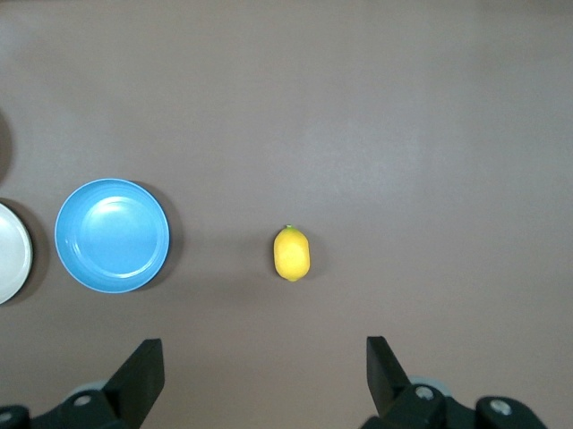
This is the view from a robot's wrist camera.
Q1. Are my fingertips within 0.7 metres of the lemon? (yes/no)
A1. yes

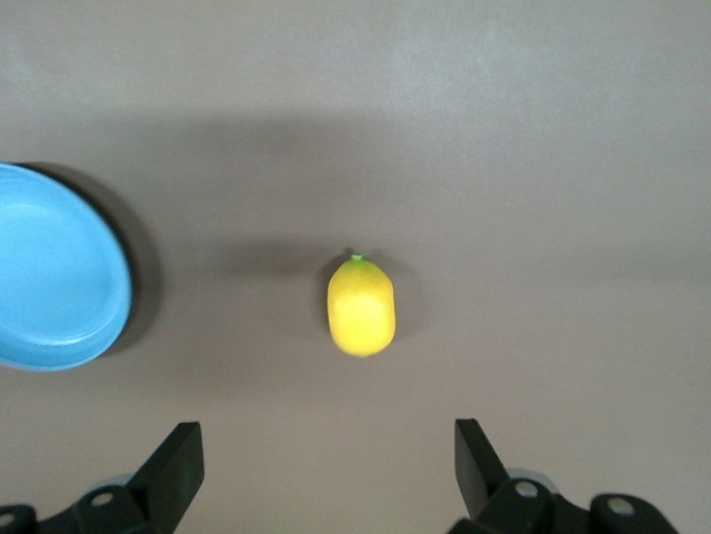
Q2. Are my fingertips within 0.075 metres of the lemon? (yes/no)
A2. no

